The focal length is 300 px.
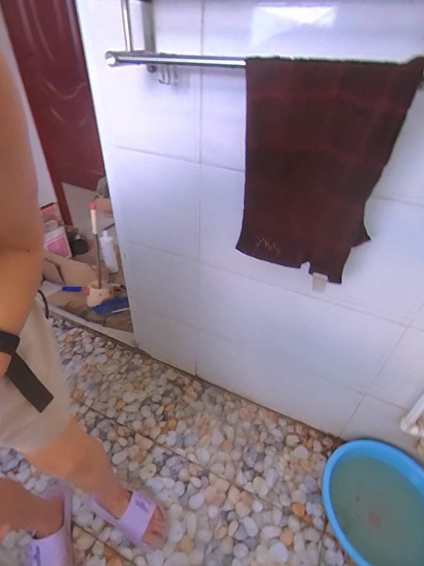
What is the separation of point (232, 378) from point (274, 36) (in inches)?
43.93

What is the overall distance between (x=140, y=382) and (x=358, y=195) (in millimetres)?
1160

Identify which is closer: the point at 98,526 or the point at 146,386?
the point at 98,526

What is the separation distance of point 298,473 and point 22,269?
1124 millimetres

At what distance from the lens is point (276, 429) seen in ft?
3.86

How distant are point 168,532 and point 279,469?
419 mm

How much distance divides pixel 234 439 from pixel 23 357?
89.6cm

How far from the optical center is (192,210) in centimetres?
87.3

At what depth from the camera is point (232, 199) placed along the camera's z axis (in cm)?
77.5

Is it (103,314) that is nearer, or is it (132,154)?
(132,154)

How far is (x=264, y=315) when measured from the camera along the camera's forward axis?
1016 mm

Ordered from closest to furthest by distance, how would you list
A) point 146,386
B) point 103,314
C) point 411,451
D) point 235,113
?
point 235,113 → point 411,451 → point 146,386 → point 103,314

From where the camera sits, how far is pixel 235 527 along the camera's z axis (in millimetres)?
929

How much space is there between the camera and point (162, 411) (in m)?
1.23

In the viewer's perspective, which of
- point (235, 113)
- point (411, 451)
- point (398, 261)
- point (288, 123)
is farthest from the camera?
point (411, 451)

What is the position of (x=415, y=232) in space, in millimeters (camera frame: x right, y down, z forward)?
(459, -114, 677)

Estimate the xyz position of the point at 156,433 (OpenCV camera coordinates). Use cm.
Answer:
(-21.7, 58.5, 115.8)

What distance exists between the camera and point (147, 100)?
74.5 cm

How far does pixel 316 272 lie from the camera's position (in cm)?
65.7

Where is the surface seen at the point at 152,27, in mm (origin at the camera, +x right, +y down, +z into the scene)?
(-123, -525, 633)

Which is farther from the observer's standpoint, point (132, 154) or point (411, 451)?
point (411, 451)

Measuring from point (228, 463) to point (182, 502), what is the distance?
200mm

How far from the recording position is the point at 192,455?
3.562 feet
